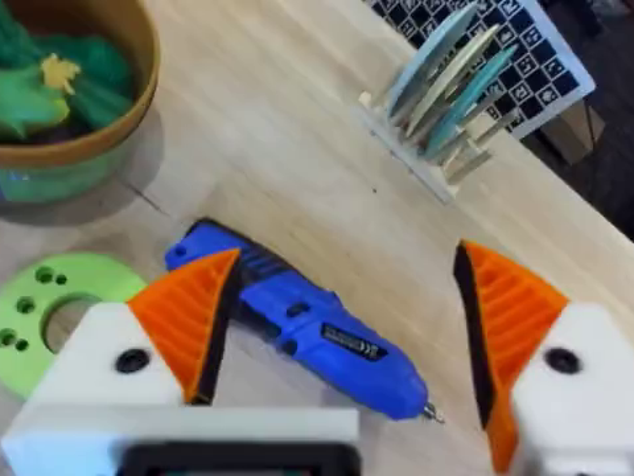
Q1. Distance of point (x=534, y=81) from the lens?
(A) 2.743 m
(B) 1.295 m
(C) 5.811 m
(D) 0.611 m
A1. B

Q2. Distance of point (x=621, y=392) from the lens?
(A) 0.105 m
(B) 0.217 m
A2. A

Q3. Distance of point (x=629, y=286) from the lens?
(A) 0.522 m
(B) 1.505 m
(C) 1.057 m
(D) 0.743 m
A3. A

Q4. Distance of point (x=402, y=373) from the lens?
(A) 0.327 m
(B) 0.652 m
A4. A

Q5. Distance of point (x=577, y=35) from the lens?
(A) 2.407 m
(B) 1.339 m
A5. A

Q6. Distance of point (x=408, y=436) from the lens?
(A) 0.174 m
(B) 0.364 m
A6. B

